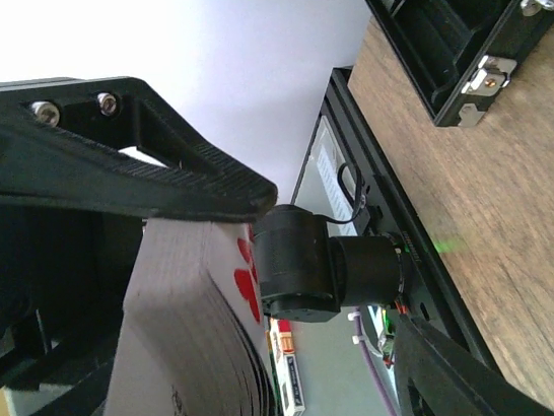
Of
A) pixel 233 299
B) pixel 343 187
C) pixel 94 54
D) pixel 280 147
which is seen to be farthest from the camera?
pixel 280 147

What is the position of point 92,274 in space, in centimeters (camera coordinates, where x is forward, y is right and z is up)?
(15.4, -7.1, -2.6)

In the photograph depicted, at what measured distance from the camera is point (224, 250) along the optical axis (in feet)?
0.284

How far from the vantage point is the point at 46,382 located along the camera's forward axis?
0.127 m

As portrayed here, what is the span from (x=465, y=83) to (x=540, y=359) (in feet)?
0.553

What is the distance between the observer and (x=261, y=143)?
623 millimetres

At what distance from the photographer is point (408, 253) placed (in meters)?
0.338

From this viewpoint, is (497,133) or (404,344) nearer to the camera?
(404,344)

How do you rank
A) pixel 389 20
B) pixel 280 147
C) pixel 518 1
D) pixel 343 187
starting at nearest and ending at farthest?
pixel 518 1, pixel 389 20, pixel 343 187, pixel 280 147

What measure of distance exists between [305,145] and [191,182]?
0.560 m

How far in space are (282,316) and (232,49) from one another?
0.350m

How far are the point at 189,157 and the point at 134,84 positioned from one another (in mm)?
38

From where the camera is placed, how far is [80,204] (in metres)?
0.096

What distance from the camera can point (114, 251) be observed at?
0.159 metres

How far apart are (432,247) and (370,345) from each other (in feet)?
0.479

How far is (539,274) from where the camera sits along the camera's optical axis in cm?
22.5

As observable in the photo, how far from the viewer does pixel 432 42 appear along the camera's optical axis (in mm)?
304

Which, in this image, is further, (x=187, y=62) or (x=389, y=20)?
(x=187, y=62)

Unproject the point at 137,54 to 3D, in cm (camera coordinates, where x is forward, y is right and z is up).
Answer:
(48.6, -17.3, 19.0)

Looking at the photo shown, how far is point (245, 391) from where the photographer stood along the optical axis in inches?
2.98

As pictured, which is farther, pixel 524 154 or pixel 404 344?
pixel 524 154

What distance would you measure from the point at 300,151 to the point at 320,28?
0.674 ft

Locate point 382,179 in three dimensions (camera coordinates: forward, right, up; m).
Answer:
(0.404, 0.108, 0.030)
